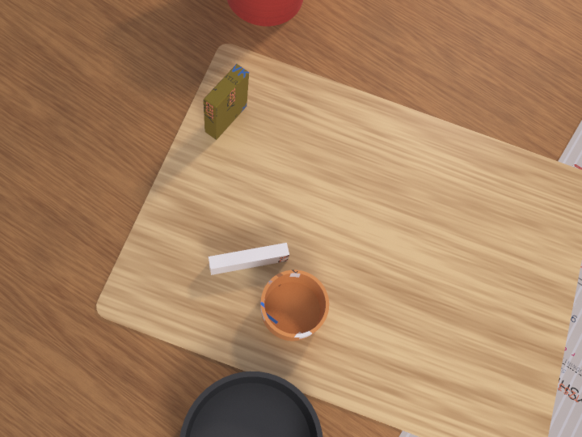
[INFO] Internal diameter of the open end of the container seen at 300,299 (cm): 5.0
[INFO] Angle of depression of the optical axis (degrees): 69
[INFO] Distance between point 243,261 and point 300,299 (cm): 5.8
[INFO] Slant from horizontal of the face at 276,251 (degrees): 0
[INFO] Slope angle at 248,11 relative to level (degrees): 86
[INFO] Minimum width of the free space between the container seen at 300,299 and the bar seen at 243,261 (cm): 1.5
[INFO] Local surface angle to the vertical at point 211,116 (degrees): 0
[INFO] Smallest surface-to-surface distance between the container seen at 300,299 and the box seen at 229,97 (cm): 14.2
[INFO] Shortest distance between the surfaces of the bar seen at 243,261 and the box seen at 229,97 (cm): 11.3
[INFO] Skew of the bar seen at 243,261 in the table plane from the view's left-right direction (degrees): 12
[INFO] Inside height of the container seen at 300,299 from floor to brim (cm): 2.3
